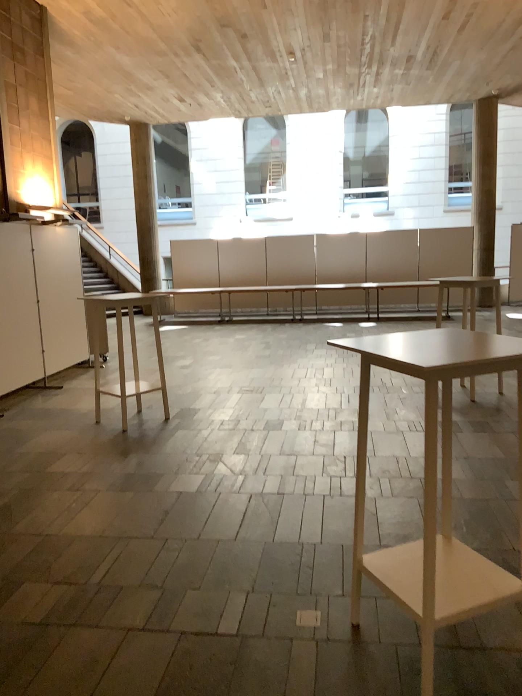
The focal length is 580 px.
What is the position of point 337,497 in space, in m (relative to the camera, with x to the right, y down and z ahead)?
(0.48, 0.97, 3.61)

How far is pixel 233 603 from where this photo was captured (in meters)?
2.55

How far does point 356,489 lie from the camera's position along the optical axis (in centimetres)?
223

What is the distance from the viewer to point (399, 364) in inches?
78.8

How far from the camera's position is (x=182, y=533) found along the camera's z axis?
321 centimetres

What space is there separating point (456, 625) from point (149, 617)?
125cm

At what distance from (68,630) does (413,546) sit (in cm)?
148

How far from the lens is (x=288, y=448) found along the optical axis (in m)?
4.50

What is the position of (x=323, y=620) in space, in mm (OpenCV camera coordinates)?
(265, 1161, 2414)

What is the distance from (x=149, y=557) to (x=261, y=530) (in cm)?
62

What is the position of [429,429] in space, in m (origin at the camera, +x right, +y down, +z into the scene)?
(0.55, 0.29, 1.90)

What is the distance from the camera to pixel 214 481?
12.9 feet

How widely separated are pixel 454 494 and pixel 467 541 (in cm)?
53

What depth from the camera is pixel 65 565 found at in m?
2.90

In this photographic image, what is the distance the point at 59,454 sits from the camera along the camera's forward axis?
452 centimetres

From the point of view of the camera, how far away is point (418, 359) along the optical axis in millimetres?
1976

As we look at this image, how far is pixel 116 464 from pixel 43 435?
3.54 feet

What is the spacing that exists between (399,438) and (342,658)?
2589 millimetres
